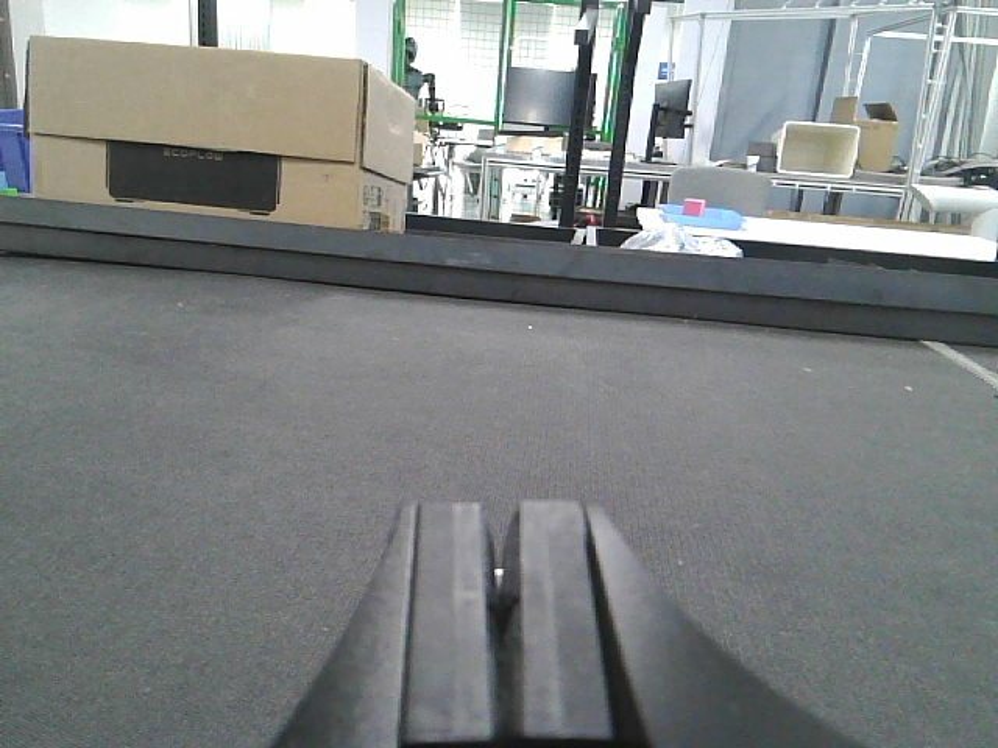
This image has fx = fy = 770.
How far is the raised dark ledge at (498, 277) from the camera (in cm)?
98.5
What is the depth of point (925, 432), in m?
0.651
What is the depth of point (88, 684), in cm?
32.6
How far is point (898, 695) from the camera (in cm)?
34.7
